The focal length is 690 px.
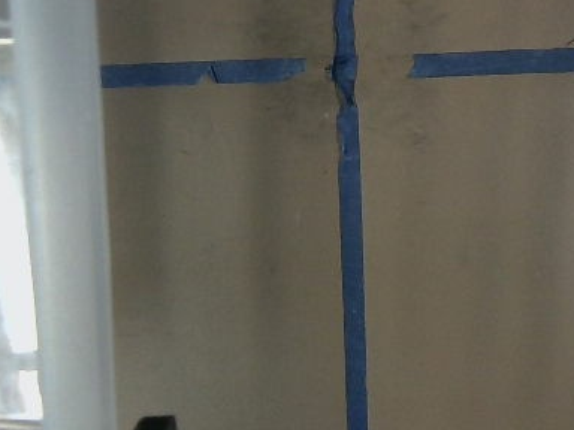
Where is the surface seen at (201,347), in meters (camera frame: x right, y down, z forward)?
(-0.041, 0.063, 0.340)

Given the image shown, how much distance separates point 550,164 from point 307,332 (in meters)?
0.136

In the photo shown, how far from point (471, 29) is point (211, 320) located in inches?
7.04

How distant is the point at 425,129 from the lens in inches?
11.68

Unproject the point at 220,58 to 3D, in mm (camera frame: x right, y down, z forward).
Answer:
(-29, -68, 300)

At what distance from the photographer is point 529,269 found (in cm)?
30.9

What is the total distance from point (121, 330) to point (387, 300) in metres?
0.129

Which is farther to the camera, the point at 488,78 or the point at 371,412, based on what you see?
the point at 371,412

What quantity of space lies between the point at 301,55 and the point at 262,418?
0.581 feet

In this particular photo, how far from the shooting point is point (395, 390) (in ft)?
1.096

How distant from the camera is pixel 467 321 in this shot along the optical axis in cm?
32.0

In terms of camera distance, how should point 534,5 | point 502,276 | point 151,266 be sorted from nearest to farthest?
point 534,5 < point 502,276 < point 151,266

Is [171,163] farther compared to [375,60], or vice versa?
[171,163]

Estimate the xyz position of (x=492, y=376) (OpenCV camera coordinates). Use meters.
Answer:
(0.097, 0.077, 0.326)

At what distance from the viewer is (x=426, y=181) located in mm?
303

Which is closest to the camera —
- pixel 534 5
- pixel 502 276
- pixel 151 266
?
pixel 534 5

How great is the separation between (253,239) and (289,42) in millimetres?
91

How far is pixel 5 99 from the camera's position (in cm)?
31.7

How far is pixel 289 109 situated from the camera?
30.2 cm

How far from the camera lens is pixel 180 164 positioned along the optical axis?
1.036 feet

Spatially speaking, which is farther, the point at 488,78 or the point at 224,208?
the point at 224,208

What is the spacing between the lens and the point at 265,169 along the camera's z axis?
12.25 inches

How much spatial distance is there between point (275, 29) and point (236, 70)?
25 millimetres
